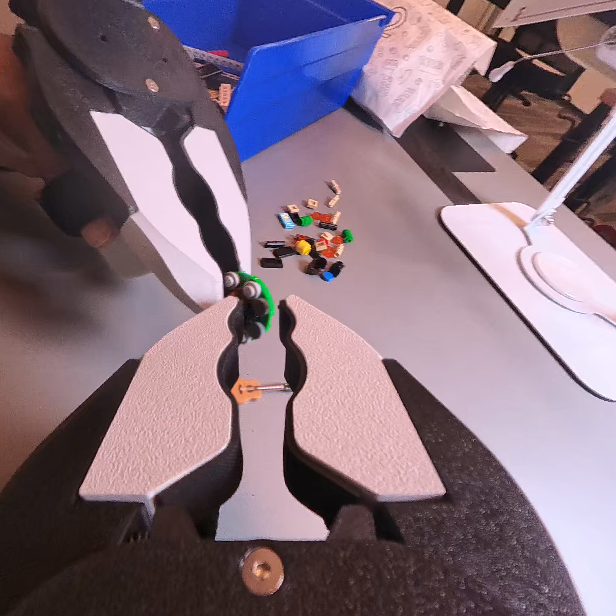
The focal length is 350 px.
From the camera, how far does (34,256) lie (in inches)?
7.90

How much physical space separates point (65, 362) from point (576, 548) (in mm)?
303

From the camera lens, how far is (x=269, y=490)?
0.17 metres

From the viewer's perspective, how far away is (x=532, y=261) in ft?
1.25

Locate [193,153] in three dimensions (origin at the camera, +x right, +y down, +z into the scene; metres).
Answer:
(-0.054, -0.070, 0.160)

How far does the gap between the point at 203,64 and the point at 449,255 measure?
0.32m

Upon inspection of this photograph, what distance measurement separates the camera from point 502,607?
0.05 metres

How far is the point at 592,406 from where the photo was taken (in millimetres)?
296

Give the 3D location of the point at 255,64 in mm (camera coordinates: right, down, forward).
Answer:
(-38, -165, 246)

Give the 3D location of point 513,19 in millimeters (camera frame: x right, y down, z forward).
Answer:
(146, -211, 293)

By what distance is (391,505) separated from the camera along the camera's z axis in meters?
0.06

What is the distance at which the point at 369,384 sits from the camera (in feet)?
0.29

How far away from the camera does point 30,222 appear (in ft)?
0.70

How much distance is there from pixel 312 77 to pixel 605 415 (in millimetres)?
372

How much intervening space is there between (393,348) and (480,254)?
16.8 centimetres

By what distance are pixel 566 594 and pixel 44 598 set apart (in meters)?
0.07

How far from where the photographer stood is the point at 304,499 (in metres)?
0.07
